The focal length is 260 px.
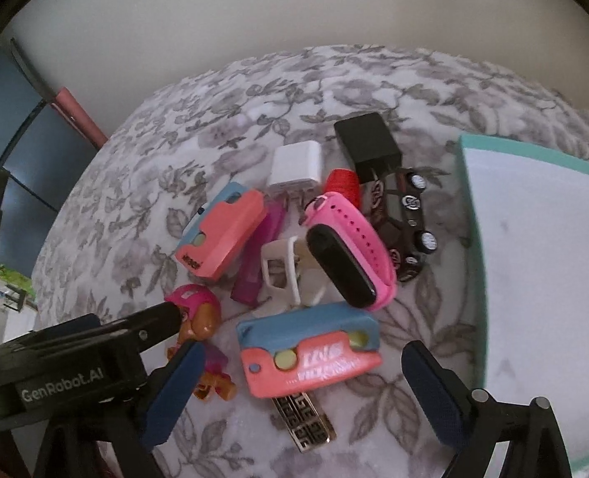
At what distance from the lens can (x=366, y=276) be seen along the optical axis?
107mm

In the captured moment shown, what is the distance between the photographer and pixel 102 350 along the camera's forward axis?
0.194 feet

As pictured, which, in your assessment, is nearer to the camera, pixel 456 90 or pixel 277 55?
pixel 456 90

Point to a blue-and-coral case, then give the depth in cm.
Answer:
(308,349), 10.6 cm

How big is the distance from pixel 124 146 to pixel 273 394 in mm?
582

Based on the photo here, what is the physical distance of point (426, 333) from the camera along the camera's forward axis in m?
0.124

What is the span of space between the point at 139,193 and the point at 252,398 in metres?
0.298

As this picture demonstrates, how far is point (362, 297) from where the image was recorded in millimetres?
109

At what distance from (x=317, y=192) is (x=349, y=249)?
0.291 ft

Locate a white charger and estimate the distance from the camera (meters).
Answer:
(296,167), 0.182 meters

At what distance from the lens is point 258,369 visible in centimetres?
10.2

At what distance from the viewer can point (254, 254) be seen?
174 mm

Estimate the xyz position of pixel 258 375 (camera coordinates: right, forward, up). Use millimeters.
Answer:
(-16, 100, -60)

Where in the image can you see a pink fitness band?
(352, 249)

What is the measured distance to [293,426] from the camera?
108mm

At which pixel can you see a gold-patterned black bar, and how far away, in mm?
[305,422], 107 mm

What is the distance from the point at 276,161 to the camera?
7.60 inches

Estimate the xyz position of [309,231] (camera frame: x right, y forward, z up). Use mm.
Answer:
(7, 113, 3)

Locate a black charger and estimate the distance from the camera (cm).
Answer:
(367, 144), 17.4 cm

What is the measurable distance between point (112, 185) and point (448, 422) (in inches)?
20.20

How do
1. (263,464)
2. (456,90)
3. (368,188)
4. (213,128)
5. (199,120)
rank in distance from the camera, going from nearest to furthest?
(263,464)
(368,188)
(456,90)
(213,128)
(199,120)

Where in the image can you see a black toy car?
[411,221]

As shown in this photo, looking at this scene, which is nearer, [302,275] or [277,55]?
[302,275]
